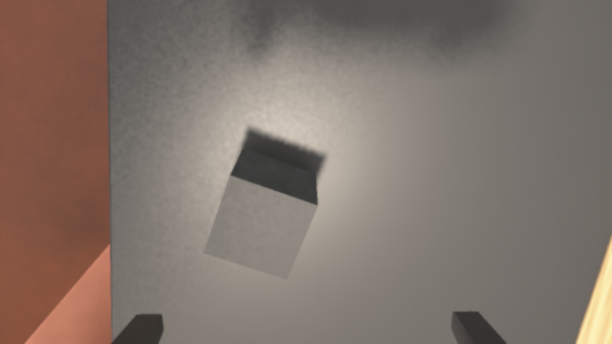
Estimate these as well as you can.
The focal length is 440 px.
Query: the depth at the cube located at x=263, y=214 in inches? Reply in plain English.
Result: I'd estimate 7.9 in.
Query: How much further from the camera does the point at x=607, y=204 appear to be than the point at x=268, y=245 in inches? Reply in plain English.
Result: 1.5 in farther.
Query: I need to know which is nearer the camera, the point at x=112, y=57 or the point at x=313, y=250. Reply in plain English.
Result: Should be the point at x=112, y=57.
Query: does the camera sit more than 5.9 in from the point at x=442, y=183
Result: yes
